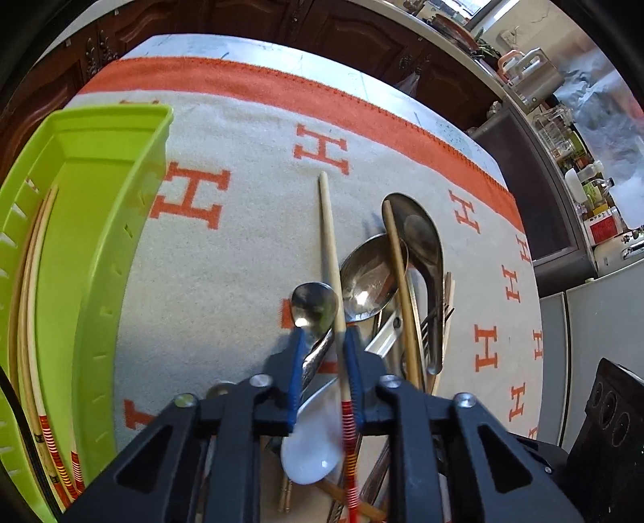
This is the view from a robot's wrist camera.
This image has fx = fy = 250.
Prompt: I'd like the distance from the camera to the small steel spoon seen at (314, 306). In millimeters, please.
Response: About 137 millimeters.

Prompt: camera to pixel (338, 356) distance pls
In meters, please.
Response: About 0.133 meters.

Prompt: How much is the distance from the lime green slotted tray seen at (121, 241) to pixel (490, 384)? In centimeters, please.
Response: About 30.8 centimeters.

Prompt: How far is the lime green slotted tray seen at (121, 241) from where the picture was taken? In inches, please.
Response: About 3.4 inches.

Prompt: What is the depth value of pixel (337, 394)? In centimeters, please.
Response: About 12.1 centimeters.

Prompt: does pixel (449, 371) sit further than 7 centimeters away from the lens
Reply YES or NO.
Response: YES.

